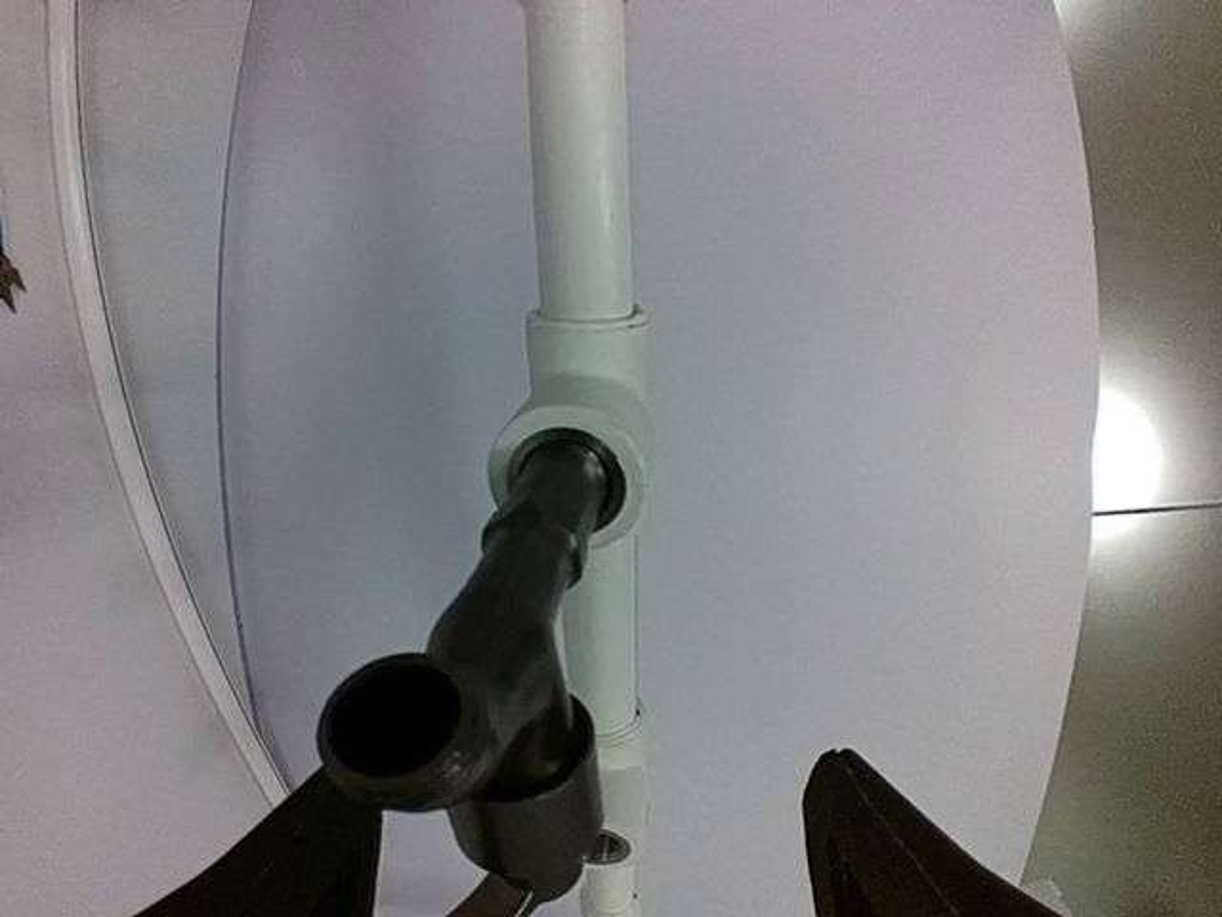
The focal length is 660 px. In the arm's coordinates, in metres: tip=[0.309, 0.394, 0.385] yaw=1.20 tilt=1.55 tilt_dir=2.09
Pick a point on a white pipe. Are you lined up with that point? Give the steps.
White pipe: at (575, 37)
Spot straight below the gripper: (555, 794)
Error right in the image ≈ -0.023 m (measured in the arm's xy plane; from this camera angle, the point appears right of the landing spot)
Error up in the image ≈ 0.159 m
Image right, in the arm's axes = (cos(yaw), sin(yaw)) = (cos(1.20), sin(1.20)) = (0.362, 0.932)
Image up, in the arm's axes = (-sin(yaw), cos(yaw)) = (-0.932, 0.362)
Move = error right * image right + error up * image up = -0.023 * (0.362, 0.932) + 0.159 * (-0.932, 0.362) = (-0.157, 0.036) m
Goal = tip + move = (0.309, 0.394) + (-0.157, 0.036) = (0.152, 0.430) m
Distance to move = sqrt((-0.157)^2 + 0.036^2) = 0.161 m
Lined up (within 0.02 m)? 0.161 >= 0.02, so no
